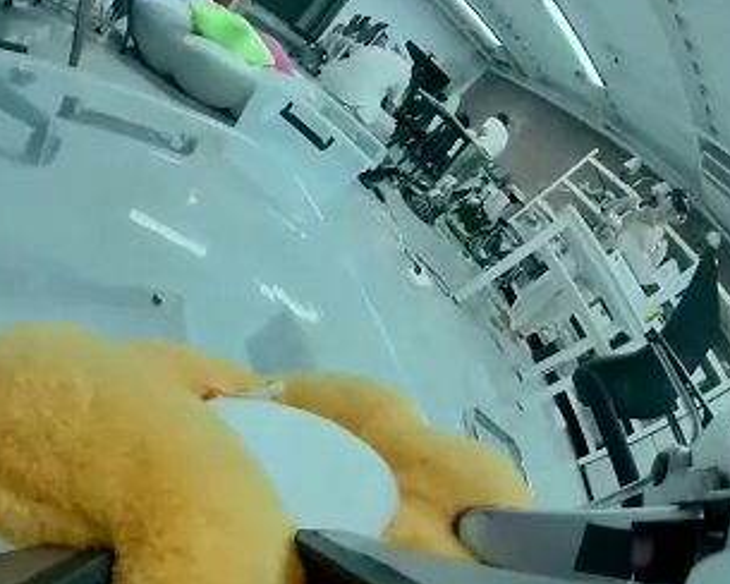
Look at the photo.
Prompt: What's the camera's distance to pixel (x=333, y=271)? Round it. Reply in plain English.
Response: The camera is 0.42 m from pixel (x=333, y=271).

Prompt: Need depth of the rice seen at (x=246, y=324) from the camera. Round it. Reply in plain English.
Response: I can't tell, because I don't see any rice.

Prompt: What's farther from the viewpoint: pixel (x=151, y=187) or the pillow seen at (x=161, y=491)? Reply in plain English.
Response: Pixel (x=151, y=187) is the more distant one.

